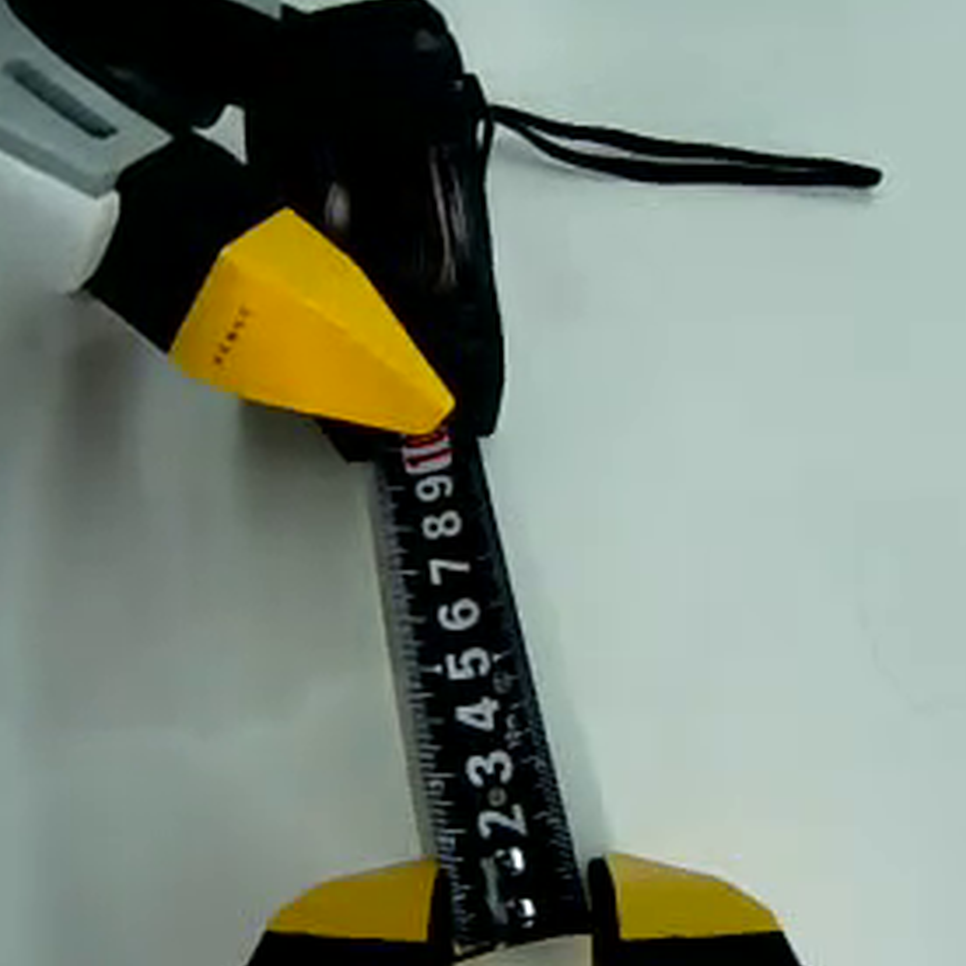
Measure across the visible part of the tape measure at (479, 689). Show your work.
Real span ≈ 2.3 cm
Edge pixels: (404, 708), (530, 677)
Apparent span = √((530 − 404)² + (708 − 677)²) = 130 px
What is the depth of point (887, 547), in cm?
15.1
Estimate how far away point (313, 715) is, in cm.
14.0
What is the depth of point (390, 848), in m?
0.127
